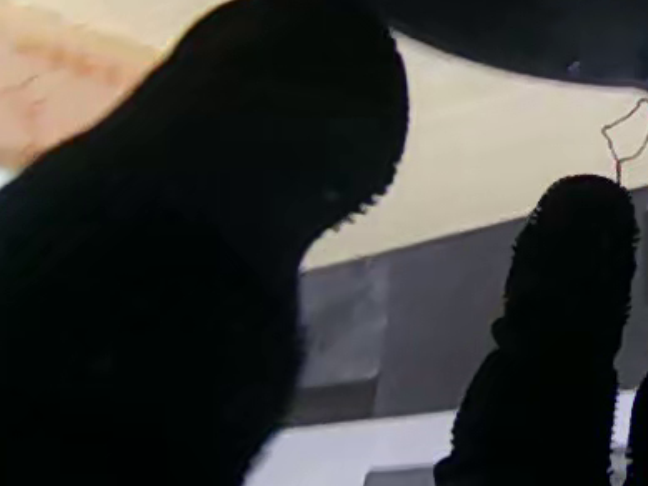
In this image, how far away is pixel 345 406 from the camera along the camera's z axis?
22.72 inches

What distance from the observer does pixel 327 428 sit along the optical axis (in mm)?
581

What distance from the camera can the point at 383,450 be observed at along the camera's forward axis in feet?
1.825

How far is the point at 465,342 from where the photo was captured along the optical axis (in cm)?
54.0

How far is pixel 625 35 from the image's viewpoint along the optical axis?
249 mm

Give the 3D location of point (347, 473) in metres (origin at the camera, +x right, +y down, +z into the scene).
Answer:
(0.017, 0.133, 0.569)

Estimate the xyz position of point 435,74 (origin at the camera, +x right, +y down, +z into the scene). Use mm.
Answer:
(40, -62, 334)

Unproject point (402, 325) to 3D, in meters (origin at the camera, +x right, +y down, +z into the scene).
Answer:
(0.048, 0.049, 0.564)

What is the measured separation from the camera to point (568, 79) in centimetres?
24.7

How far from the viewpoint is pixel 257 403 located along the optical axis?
0.067 metres

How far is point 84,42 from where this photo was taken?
0.288m

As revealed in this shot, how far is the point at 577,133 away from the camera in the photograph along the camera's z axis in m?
0.397
